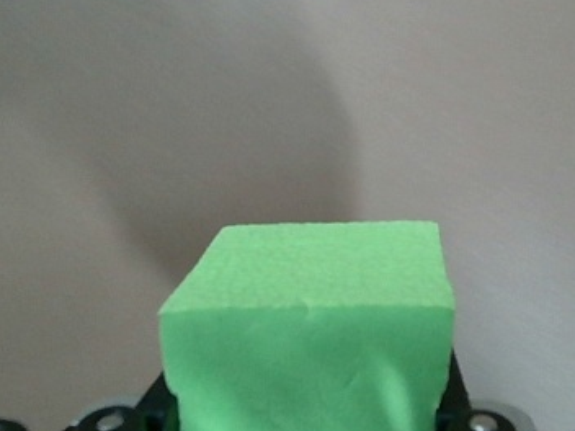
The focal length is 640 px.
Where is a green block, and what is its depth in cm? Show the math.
Pixel: (307, 330)
Edges: (165, 377), (446, 377)
Apparent span = 446 - 165 = 281 px
Actual span ≈ 5.4 cm
Distance = focal length × actual span / apparent span = 640 × 5.4 / 281 = 12.3 cm
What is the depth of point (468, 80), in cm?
22.5
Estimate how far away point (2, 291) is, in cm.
22.2
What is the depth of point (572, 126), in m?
0.230
